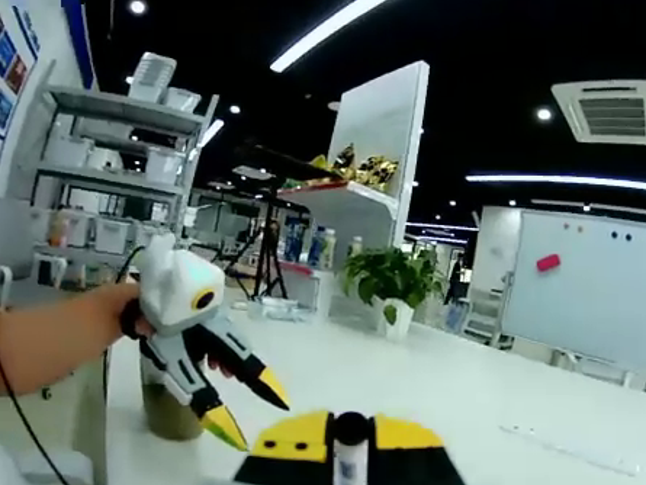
sensor-to-surface at [386, 179] distance: 136 cm
3D dist the surface at [505, 391] to the surface at [386, 179]: 104 cm
the surface at [578, 307] camera range: 91 cm
the surface at [607, 235] vs the surface at [115, 115] farther: the surface at [115, 115]
